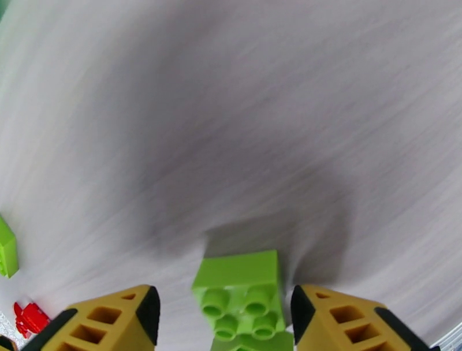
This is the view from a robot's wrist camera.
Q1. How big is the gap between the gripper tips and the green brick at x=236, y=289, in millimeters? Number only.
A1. 17

